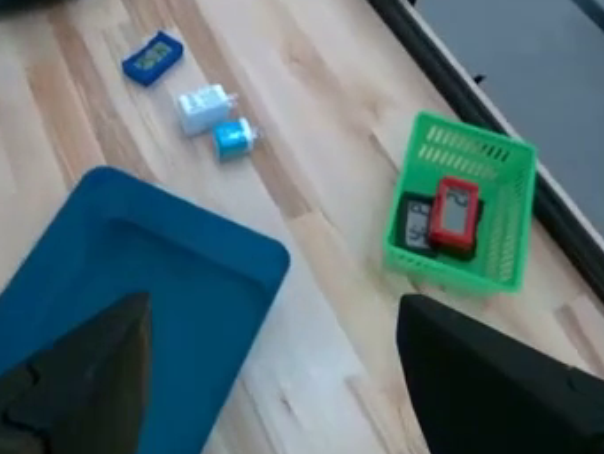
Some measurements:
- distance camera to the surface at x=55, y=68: 23.0 inches
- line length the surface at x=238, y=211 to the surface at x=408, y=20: 12.5 inches
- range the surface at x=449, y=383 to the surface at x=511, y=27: 86.3 inches
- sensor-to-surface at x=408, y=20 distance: 26.6 inches
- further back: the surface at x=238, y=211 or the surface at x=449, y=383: the surface at x=238, y=211
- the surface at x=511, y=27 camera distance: 80.8 inches
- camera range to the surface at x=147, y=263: 19.7 inches
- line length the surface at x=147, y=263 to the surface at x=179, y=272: 1.2 inches
